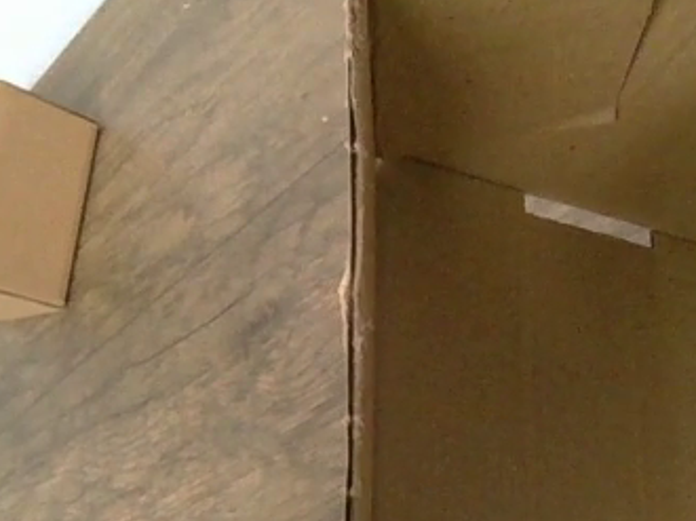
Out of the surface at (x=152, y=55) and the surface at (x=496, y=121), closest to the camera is the surface at (x=496, y=121).
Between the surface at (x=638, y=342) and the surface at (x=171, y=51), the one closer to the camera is the surface at (x=638, y=342).
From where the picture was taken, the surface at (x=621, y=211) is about 14.1 centimetres away.
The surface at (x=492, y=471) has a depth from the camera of 12.0 centimetres.
